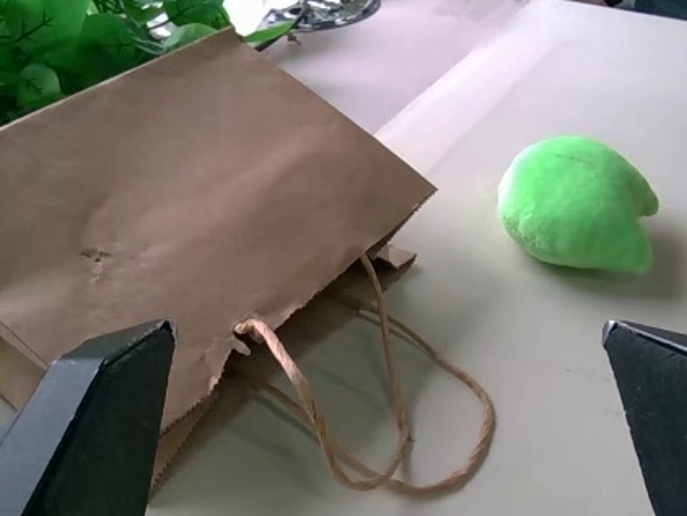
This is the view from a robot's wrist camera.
[request] If the arm picks up objects in order from the left of the image to the right, which does it grab first, the bag handle or the green plush toy?
[reply] the bag handle
[request] Listing the bag handle and the green plush toy by position from left to right, someone accidentally reversed the order. Which ended up last, the green plush toy or the bag handle?
[reply] the bag handle
[request] If paint floods the photo upward from the bottom, does the green plush toy stay clear of it longer than the bag handle?
[reply] yes
[request] If rows were numbered upward starting from the bottom edge, which of the green plush toy or the bag handle would be in a lower-numbered row?
[reply] the bag handle
